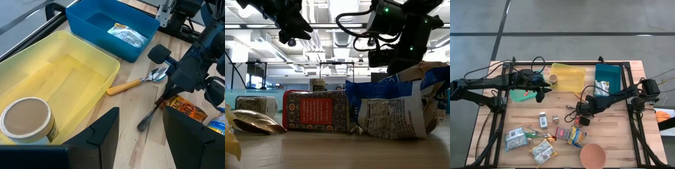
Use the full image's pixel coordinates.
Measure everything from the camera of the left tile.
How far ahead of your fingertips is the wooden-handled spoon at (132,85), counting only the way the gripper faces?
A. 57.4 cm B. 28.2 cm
B. 28.2 cm
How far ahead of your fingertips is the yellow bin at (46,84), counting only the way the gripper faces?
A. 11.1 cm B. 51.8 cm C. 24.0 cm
C. 24.0 cm
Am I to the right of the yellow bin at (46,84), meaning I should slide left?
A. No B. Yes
B. Yes
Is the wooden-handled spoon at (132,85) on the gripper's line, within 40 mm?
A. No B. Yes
A. No
